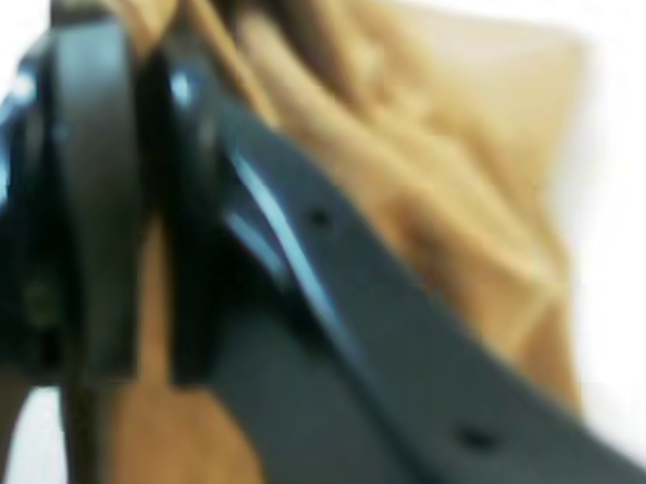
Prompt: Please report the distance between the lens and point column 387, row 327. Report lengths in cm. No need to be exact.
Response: 7 cm

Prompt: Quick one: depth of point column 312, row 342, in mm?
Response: 74 mm

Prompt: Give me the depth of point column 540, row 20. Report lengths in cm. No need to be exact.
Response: 39 cm

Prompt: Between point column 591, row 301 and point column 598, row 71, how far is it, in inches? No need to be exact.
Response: 4 in

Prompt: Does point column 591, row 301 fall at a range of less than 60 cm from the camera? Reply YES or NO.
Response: YES

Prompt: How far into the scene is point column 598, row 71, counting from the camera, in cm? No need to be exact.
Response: 37 cm

